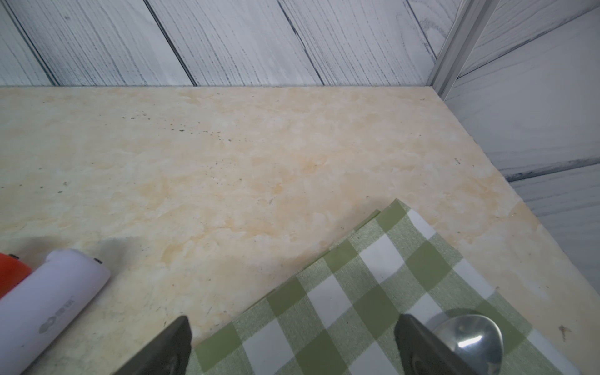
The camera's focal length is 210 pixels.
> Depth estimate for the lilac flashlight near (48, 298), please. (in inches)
Around 5.3 in.
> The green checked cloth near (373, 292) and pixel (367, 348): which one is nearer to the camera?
Pixel (367, 348).
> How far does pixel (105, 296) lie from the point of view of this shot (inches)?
Around 6.3 in.
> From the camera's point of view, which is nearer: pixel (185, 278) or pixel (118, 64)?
Pixel (185, 278).
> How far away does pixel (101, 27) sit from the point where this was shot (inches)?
Around 12.1 in.
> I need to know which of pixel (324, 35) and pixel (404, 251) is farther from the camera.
Pixel (324, 35).
